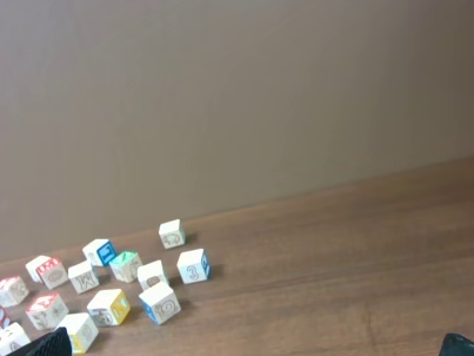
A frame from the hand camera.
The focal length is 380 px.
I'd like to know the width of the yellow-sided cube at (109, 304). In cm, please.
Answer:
approximately 4.4 centimetres
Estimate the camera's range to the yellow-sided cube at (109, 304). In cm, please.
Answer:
approximately 41.9 centimetres
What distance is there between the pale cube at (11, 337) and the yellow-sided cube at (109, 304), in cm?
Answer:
approximately 10.8 centimetres
